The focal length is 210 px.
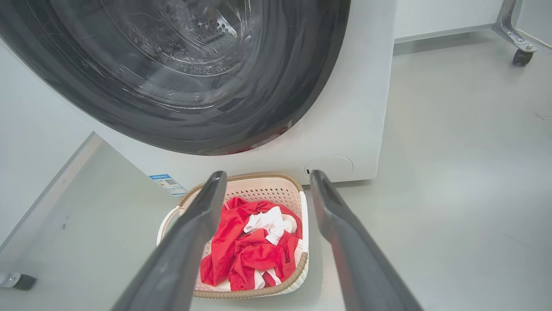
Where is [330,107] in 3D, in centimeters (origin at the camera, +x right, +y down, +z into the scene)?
(9.6, -11.4, 37.5)

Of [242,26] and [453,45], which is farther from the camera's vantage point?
[453,45]

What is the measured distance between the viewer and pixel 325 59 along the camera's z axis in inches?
11.36

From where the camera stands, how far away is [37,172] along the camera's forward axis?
83.7 centimetres

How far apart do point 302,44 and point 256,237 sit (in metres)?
0.35

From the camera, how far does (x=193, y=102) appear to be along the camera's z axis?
382mm

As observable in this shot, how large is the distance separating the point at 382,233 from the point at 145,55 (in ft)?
1.93

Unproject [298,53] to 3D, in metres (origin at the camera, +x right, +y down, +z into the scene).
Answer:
(0.031, -0.162, 0.290)

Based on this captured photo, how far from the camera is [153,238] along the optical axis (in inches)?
25.37

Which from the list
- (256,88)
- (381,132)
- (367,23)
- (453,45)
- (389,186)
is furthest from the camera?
(453,45)

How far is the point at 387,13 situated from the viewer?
0.27m

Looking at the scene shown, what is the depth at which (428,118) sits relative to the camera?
0.64 m

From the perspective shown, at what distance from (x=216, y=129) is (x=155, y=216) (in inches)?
19.21

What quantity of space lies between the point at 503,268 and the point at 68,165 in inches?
61.18

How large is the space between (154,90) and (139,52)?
0.06 metres

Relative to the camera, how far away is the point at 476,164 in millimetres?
508

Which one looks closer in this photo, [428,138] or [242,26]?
[242,26]

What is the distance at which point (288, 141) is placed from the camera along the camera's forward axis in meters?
0.44

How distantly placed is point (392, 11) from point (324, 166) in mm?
304

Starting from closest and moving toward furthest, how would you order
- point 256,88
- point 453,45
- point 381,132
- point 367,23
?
point 367,23, point 256,88, point 381,132, point 453,45

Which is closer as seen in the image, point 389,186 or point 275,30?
point 275,30

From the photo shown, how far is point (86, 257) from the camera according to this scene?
67.9cm

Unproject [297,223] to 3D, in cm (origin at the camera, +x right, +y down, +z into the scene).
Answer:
(4.7, 11.5, 47.7)
